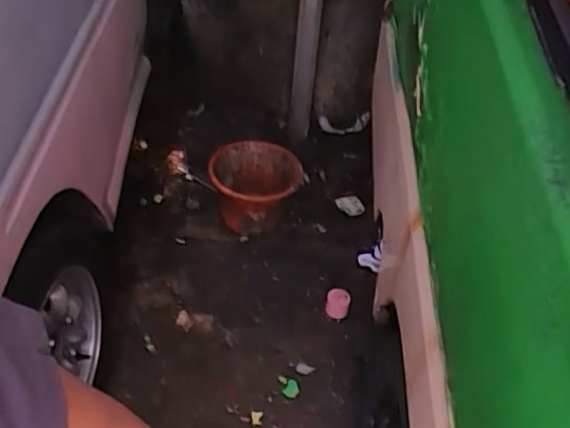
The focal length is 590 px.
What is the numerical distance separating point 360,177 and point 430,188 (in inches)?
40.41

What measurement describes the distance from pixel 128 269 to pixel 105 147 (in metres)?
0.48

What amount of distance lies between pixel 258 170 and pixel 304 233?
9.23 inches

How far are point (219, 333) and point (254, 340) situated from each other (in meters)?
0.09

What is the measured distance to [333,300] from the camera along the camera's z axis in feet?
5.05

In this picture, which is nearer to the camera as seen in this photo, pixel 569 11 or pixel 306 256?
pixel 569 11

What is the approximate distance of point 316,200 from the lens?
73.01 inches

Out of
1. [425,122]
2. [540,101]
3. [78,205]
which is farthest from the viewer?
[78,205]

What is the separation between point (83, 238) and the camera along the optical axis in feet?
4.16

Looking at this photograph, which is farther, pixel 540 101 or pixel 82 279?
pixel 82 279

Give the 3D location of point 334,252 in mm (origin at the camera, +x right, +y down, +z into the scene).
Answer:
(138, 108, 1686)

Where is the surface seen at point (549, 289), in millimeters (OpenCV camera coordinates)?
(192, 55, 443)

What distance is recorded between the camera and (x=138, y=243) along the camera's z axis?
1.69m

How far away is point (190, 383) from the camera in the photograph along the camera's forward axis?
144.8 centimetres

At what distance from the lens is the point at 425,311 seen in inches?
30.02

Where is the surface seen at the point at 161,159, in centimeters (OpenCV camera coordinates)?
(-38.7, -17.0, 181.3)

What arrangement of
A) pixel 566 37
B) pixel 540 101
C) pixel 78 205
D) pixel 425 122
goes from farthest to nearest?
pixel 78 205 → pixel 425 122 → pixel 540 101 → pixel 566 37

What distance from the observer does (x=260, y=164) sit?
175.3 cm

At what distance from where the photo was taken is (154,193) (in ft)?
5.77

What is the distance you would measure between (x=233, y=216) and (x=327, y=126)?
48.9cm

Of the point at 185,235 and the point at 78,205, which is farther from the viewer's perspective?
the point at 185,235

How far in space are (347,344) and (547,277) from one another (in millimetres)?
1042

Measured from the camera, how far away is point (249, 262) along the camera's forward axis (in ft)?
5.45
